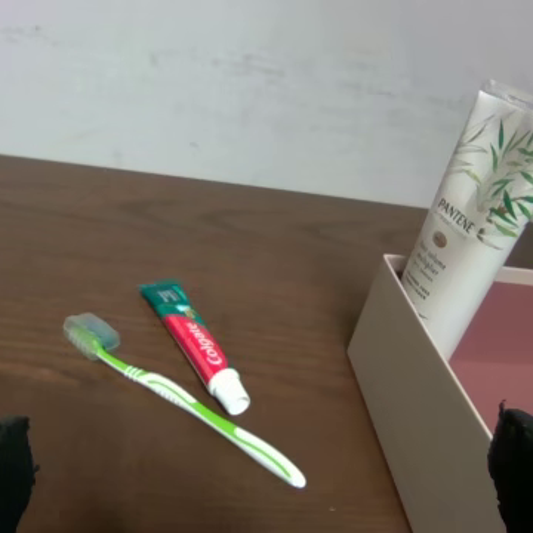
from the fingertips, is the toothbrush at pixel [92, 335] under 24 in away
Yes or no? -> Yes.
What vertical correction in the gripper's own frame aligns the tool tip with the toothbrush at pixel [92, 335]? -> Down: 4.4 in.
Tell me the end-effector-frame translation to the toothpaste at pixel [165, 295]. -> Left: 2.7 in, down: 4.4 in, forward: 10.1 in.
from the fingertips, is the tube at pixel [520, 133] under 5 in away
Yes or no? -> No.
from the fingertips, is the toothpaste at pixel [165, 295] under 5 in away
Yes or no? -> No.
